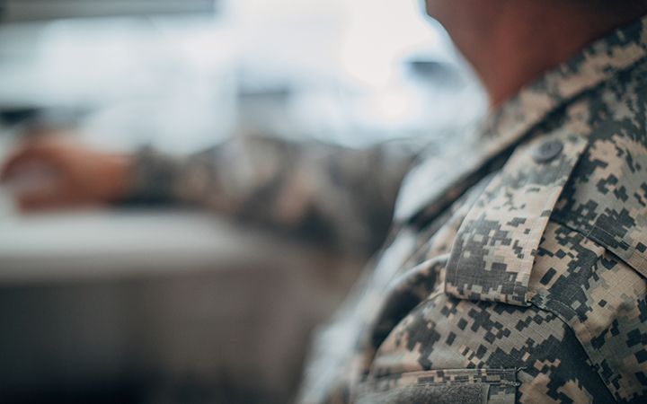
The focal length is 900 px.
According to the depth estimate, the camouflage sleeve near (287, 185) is 102 cm from the camera.
